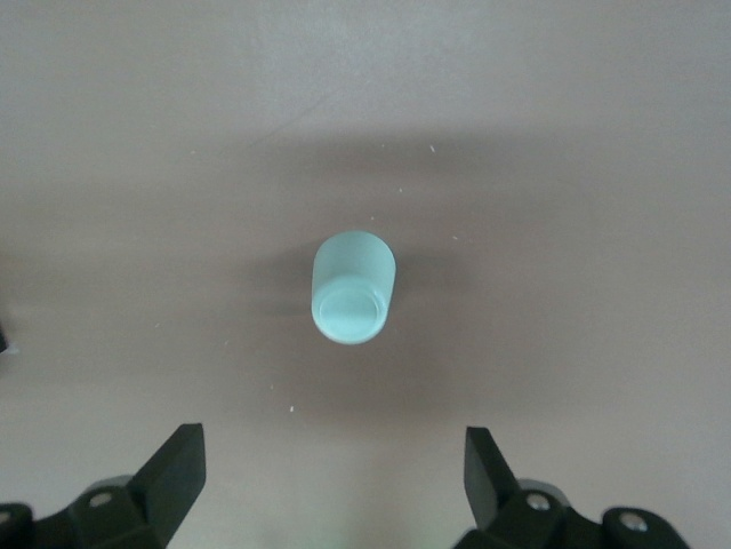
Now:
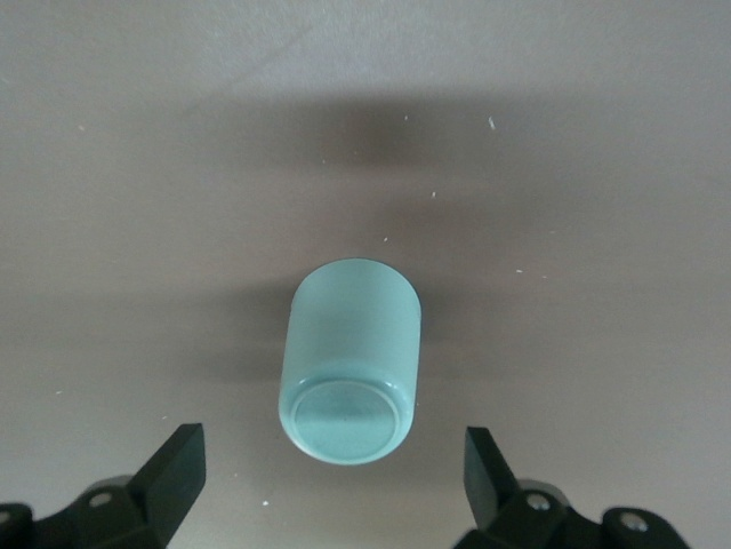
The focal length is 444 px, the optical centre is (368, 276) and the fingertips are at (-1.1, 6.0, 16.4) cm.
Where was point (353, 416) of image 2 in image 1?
[353, 311]
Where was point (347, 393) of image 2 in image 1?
[351, 297]
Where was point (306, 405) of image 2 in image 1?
[328, 303]
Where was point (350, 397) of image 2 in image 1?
[352, 299]
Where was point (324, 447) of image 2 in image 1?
[337, 330]
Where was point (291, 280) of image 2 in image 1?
[312, 245]
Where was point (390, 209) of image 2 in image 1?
[378, 201]
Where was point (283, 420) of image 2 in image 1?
[314, 313]
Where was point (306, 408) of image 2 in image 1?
[328, 305]
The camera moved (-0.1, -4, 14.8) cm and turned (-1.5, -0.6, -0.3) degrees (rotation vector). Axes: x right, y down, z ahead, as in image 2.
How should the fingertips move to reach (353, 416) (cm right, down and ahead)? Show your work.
Match in image 1: (353, 311)
Lens distortion: small
Without the rotation = (353, 311) rotated by (1.5, 0.6, 0.3) degrees = (358, 299)
Shift in y = 299 − 416 = -117 px
Pixels from centre = 299 − 276 = 23 px
Depth = (focal length × move down − pixels from centre × move ahead) / shift = (444 × (-4) − 23 × 14.8) / (-117) = (-1776 − 340.4) / (-117) = -2116.4 / (-117) = 18.1 cm
Right of the camera = (x − centre x) × depth / focal length = (353 − 368) × 18.1 / 444 = -0.6 cm
Down from the camera = (y − centre y) × depth / focal length = (416 − 276) × 18.1 / 444 = 5.7 cm
From the fingertips = (right, down, depth) − fingertips = (-0.6, 5.7, 18.1) − (-1.1, 6.0, 16.4) = (0.5, -0.3, 1.7) cm
Would the fingertips close on that exact spot? no
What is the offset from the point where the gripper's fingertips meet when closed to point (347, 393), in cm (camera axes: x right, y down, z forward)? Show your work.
Match in image 1: (351, 297)
Lens distortion: small
Without the rotation = (351, 297) rotated by (1.5, 0.6, 0.3) degrees = (356, 285)
Shift in y = 285 − 393 = -108 px
Pixels from centre = 285 − 276 = 9 px
Depth = (focal length × move down − pixels from centre × move ahead) / shift = (444 × (-4) − 9 × 14.8) / (-108) = (-1776 − 133.2) / (-108) = -1909.2 / (-108) = 17.7 cm
Right of the camera = (x − centre x) × depth / focal length = (347 − 368) × 17.7 / 444 = -0.8 cm
Down from the camera = (y − centre y) × depth / focal length = (393 − 276) × 17.7 / 444 = 4.7 cm
From the fingertips = (right, down, depth) − fingertips = (-0.8, 4.7, 17.7) − (-1.1, 6.0, 16.4) = (0.3, -1.3, 1.3) cm
Would the fingertips close on that exact spot? maybe
